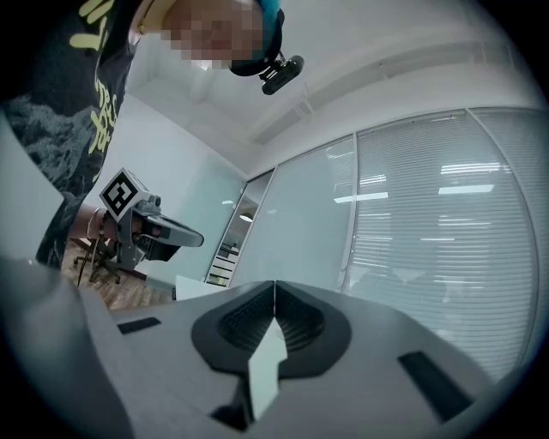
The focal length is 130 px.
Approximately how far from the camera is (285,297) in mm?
87

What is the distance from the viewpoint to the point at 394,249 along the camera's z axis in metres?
0.452

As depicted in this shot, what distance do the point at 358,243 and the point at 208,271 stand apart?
1938 mm

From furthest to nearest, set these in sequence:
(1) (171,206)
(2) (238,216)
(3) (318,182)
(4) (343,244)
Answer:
(2) (238,216)
(1) (171,206)
(3) (318,182)
(4) (343,244)

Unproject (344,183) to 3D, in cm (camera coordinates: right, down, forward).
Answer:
(46.9, -23.8, 80.7)

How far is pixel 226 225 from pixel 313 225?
58.95 inches

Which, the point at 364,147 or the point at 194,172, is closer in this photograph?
the point at 364,147

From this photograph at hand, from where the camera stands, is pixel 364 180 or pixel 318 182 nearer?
pixel 364 180

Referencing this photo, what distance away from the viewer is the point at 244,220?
81.89 inches

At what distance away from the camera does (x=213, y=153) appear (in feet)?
6.149

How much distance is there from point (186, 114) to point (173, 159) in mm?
962

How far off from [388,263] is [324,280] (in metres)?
0.325

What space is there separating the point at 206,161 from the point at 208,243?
1.276m

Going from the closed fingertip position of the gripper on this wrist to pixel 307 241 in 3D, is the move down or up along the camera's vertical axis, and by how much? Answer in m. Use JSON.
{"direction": "down", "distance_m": 0.094}

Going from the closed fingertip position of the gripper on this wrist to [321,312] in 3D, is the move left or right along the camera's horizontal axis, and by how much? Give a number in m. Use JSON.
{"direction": "right", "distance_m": 0.031}

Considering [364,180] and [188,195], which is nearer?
[364,180]

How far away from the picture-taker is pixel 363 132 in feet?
2.778

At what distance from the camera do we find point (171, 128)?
144.8cm

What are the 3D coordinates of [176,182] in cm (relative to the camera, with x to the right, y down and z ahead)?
(-139.5, -51.6, 152.8)

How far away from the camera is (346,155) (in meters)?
0.886

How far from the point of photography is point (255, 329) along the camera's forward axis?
7.7 cm

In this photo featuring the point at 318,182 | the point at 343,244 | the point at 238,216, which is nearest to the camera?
the point at 343,244

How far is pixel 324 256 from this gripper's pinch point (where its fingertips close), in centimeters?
67.4

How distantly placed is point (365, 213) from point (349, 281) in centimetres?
37.1

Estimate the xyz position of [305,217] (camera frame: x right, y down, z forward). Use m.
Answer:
(0.220, -0.010, 0.924)

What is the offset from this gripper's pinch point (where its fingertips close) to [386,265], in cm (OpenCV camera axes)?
(49.7, 15.3, 34.4)

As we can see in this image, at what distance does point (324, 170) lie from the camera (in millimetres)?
996
